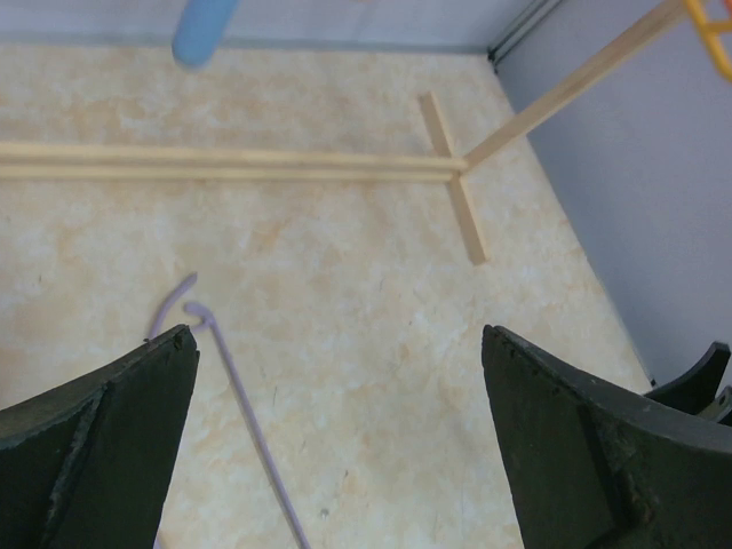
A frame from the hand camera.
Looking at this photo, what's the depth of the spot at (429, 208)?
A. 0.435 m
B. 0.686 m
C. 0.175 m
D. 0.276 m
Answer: B
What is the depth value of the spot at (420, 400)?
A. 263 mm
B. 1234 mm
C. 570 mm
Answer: C
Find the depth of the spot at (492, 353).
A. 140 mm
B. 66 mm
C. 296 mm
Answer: A
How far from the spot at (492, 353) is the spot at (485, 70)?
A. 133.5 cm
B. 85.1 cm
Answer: B
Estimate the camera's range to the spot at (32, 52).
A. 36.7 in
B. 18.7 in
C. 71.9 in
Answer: B
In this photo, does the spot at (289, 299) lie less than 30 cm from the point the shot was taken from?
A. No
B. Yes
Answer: A
